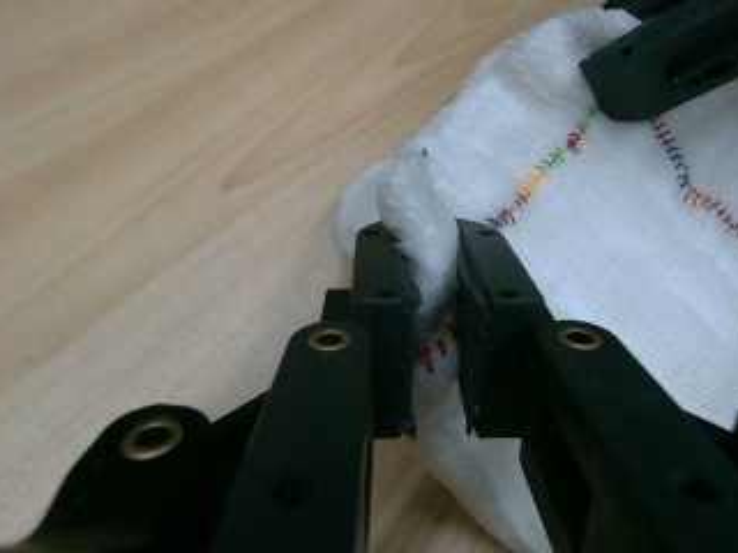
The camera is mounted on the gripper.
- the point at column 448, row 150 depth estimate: 12.2 cm
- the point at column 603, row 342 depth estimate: 7.0 cm
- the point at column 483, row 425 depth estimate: 8.3 cm
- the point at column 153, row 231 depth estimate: 13.5 cm
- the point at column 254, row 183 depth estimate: 14.5 cm
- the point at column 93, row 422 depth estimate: 11.1 cm
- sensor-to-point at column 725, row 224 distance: 13.0 cm
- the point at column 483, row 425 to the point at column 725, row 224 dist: 9.8 cm
